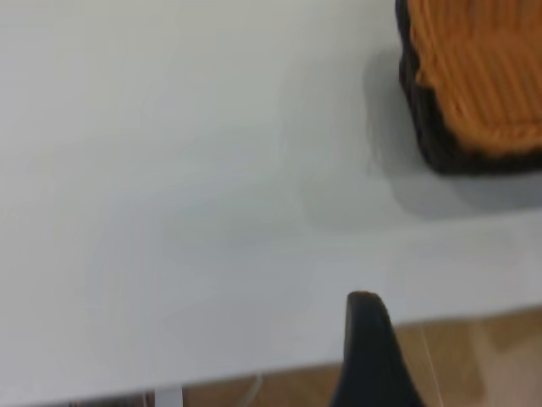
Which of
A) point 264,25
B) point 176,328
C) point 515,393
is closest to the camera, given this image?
point 176,328

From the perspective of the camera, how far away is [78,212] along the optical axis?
503 mm

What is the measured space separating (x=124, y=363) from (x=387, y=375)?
40.1 centimetres

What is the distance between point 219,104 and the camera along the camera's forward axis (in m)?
0.56

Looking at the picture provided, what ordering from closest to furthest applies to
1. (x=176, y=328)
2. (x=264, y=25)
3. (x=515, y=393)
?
1. (x=176, y=328)
2. (x=264, y=25)
3. (x=515, y=393)

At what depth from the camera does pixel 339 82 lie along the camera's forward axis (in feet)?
1.87

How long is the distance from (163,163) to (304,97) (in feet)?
0.55

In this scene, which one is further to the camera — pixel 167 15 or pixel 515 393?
pixel 515 393

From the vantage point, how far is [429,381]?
4.196ft

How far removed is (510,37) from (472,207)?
0.631 feet

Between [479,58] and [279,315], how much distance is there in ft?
1.11

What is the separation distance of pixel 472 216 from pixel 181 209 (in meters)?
0.29

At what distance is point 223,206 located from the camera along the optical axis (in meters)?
0.51

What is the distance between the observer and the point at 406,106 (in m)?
0.56

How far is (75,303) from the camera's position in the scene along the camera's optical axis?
1.535 feet

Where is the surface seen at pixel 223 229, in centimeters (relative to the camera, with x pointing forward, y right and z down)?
(50.0, -5.2, 1.9)

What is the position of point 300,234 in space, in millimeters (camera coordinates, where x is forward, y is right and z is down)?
(500, 23, 24)

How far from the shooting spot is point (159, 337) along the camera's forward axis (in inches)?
18.00

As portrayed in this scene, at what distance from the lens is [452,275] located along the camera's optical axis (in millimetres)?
488

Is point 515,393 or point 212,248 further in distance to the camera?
point 515,393

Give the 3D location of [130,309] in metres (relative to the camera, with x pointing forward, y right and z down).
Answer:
(0.467, -0.131, 0.090)

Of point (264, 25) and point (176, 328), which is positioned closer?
point (176, 328)

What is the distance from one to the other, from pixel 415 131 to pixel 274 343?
0.26 m
